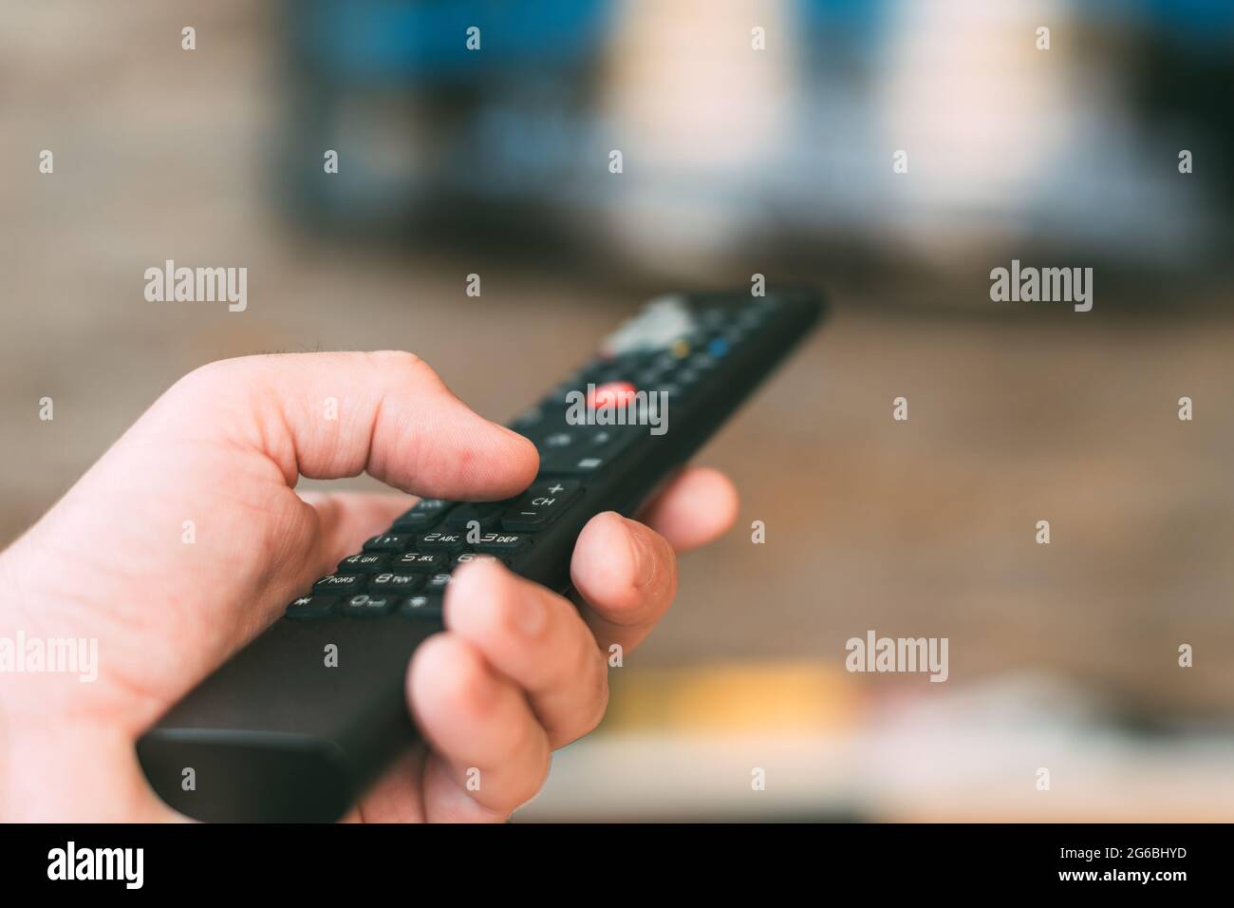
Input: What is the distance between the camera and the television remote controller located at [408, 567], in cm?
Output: 30.0
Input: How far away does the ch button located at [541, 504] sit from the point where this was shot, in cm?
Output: 31.6
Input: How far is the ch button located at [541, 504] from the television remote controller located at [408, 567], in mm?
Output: 30
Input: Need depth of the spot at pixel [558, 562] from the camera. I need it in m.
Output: 0.306
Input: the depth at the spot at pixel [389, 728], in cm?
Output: 25.6
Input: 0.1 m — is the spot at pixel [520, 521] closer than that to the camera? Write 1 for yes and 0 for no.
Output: 0
